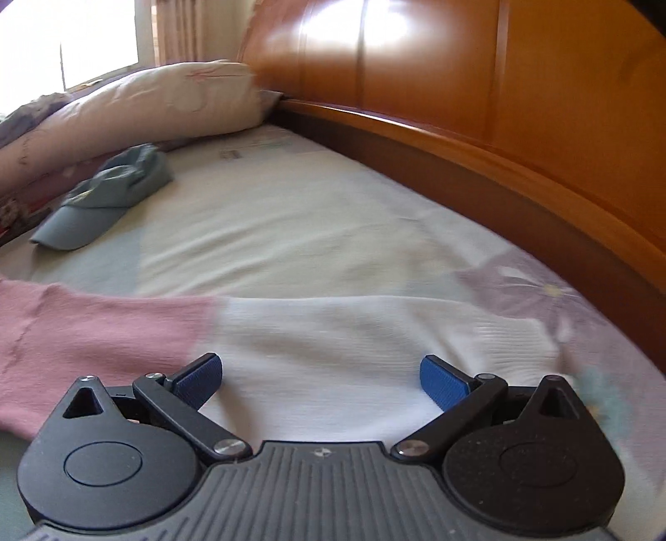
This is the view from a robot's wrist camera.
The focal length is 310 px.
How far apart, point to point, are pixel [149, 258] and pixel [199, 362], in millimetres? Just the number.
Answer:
192
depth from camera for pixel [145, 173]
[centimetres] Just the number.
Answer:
37.8
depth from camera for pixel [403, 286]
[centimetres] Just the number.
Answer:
20.1
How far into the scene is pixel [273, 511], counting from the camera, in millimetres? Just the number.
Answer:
39
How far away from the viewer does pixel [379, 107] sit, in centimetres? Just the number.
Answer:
38.7
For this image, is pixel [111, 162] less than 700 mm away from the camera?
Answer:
yes
